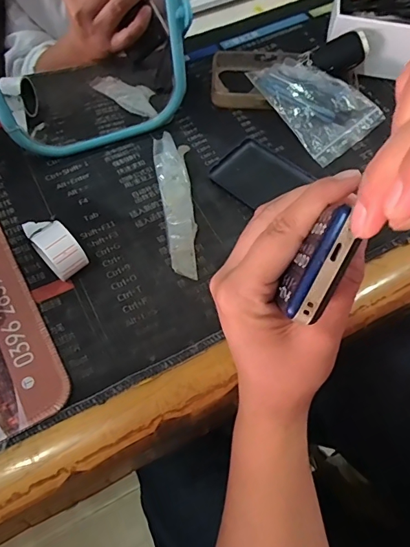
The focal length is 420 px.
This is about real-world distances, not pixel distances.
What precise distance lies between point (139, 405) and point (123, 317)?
0.061 metres

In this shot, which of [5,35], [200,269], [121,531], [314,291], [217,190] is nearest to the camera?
[314,291]

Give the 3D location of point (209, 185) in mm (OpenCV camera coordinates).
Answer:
(4, -72, 344)

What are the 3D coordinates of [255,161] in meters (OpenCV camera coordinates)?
(0.042, -0.093, 0.353)

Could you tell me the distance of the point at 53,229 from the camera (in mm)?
286

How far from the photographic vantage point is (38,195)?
1.125 ft

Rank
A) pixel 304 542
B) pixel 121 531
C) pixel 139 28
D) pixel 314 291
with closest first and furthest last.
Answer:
pixel 314 291, pixel 304 542, pixel 139 28, pixel 121 531

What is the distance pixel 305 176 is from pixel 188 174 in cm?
9.6

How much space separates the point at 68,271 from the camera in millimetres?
289

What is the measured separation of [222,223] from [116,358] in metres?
0.131

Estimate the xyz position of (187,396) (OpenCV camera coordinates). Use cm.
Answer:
(-1.1, 8.1, 27.6)

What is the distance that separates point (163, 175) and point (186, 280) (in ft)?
0.311

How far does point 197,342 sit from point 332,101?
0.770 ft

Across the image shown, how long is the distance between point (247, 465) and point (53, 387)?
130mm

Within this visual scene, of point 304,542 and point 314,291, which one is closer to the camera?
point 314,291

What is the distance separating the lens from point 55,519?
88.0 cm

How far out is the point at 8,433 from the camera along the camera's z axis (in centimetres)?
25.1

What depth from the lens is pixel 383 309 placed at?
31.2 cm

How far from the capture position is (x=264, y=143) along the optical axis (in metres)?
0.367

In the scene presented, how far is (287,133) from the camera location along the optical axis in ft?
1.204

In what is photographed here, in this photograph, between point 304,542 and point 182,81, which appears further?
point 182,81

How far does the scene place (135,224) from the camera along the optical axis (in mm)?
330

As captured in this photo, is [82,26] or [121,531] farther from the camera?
[121,531]
